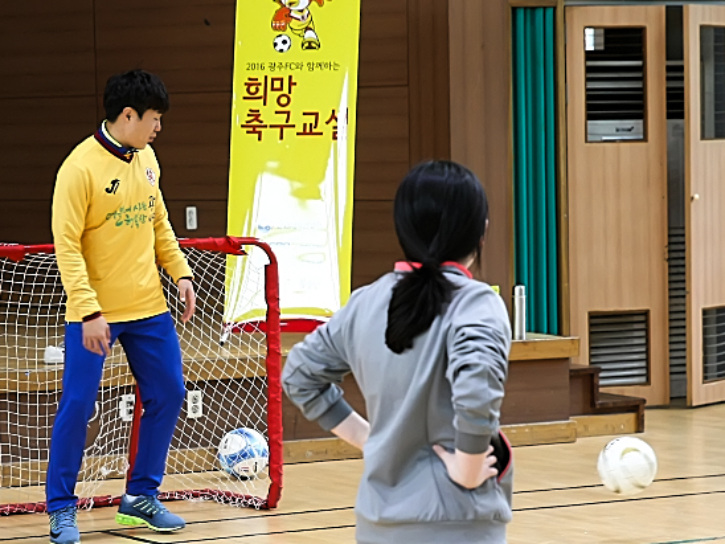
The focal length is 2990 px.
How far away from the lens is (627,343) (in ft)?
53.9

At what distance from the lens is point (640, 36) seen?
16.1m

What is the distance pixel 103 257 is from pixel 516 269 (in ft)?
20.5

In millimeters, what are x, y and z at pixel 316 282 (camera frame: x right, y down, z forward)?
(-212, 49, 13881)

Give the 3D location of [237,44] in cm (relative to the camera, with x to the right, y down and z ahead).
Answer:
(-58, -106, 1398)

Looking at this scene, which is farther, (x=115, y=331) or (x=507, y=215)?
(x=507, y=215)

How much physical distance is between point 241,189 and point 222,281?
1.88 metres

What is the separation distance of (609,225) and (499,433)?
11730 mm

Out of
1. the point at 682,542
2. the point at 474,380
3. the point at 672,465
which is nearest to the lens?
the point at 474,380

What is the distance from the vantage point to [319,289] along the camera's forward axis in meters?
13.9

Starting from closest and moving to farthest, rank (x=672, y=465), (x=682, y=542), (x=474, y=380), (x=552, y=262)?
(x=474, y=380)
(x=682, y=542)
(x=672, y=465)
(x=552, y=262)

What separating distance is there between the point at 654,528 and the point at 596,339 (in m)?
5.84

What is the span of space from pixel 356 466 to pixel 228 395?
2.17ft

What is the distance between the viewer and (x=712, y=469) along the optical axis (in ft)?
42.2

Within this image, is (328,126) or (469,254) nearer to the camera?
(469,254)

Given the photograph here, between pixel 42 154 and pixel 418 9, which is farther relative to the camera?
pixel 42 154

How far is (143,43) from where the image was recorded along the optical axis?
17.4 m

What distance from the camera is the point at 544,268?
1615cm

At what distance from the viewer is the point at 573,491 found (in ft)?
39.3

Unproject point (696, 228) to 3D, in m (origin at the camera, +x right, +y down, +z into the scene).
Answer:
(1.82, -0.24, 16.36)

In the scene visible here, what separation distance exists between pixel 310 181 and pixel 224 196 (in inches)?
123

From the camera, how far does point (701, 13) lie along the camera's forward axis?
1615 cm

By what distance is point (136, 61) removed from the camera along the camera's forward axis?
1752cm
